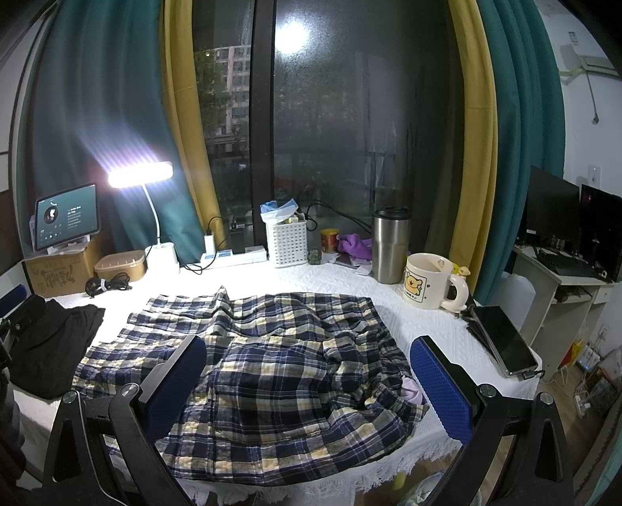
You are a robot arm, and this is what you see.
Query: What depth would a depth sensor at the camera report for the phone at pixel <505, 338>? No need to be exact.
Result: Maybe 29 centimeters.
Query: How long would a straight line from the spot at <270, 434> to the spot at <273, 214> be? No need to be exact.
Result: I get 49 centimeters.
Query: Depth to the spot at <273, 214>, please. No need to be exact.
Result: Somewhere near 60 centimeters.
Query: The lit desk lamp at pixel <140, 175> is it farther from camera than the spot at <104, 331>? Return a boolean.
Result: true
Query: Looking at this photo, what's the depth of the spot at <258, 339>? No need to be exact.
Result: Looks like 30 centimeters.
Query: What is the true 3D distance from the spot at <104, 331> to the lit desk lamp at pixel <140, 175>? No need to be exact.
Result: 34 centimeters
Query: Is the spot at <270, 434> more distant from the camera than 10 centimeters? Return a boolean.
Result: true
